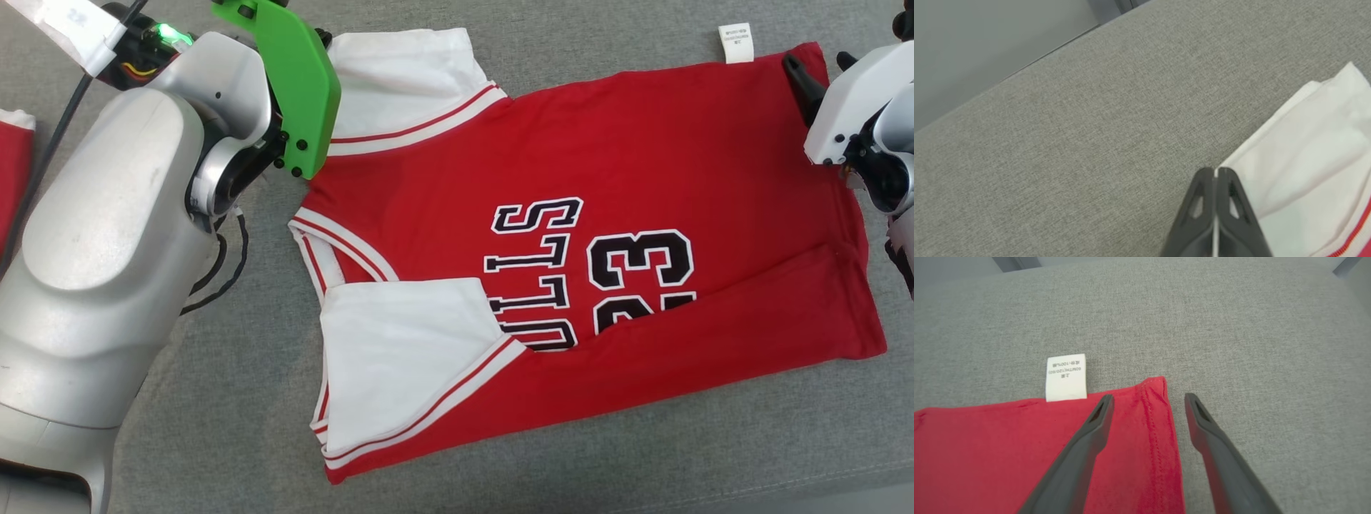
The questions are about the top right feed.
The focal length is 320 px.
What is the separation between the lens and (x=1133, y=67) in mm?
226

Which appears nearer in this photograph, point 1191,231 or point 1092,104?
point 1191,231

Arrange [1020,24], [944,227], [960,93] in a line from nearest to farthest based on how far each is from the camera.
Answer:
[944,227], [1020,24], [960,93]

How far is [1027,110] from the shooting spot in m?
0.232

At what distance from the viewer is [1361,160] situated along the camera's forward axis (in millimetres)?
155

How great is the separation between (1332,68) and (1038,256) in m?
0.208

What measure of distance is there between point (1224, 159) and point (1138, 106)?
65 millimetres

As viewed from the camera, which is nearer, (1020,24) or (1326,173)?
(1326,173)

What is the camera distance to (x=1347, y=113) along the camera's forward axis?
0.533ft

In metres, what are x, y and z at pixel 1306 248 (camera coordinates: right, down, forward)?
(0.081, 0.059, 0.142)

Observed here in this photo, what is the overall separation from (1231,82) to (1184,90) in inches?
1.20

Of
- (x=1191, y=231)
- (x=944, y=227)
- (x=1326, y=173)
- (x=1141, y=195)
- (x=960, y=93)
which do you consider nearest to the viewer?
(x=1191, y=231)

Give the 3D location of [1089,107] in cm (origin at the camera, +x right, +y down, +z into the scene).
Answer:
(-3.3, -1.3, 21.9)

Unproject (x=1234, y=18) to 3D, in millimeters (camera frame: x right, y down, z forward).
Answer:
(66, -79, 226)

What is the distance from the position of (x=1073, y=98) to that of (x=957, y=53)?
0.390 meters

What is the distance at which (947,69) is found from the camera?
1.793 ft

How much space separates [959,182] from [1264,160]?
0.186m

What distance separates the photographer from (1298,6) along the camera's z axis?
0.712ft

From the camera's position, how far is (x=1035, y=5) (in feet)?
1.724

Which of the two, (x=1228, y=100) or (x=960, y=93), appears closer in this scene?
(x=1228, y=100)

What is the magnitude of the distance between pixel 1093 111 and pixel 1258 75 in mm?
108

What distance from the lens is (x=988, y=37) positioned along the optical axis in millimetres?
536

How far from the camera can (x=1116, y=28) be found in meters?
0.254
